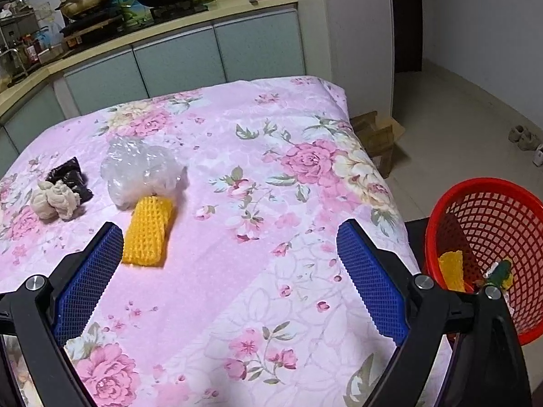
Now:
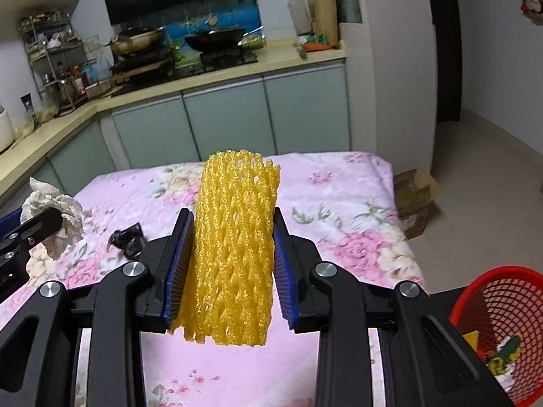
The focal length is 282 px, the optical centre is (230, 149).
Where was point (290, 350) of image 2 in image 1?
[237, 268]
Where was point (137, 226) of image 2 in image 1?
[74, 160]
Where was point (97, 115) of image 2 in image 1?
[50, 77]
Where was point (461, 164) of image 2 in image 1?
[424, 111]
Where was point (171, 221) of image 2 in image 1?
[112, 153]
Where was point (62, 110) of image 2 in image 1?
[16, 79]
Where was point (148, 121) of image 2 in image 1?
[99, 78]
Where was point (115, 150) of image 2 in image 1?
[68, 109]
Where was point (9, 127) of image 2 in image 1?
out of view
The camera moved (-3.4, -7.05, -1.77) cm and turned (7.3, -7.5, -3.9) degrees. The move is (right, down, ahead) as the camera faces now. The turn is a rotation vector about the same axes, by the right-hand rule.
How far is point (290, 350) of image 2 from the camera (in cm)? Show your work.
Same point in image 1: (237, 268)
Lens distortion: too large to triangulate
Depth by eye ≈ 22.2 cm
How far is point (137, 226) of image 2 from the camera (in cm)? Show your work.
Same point in image 1: (74, 160)
Lens distortion: too large to triangulate
Depth by eye ≈ 40.9 cm
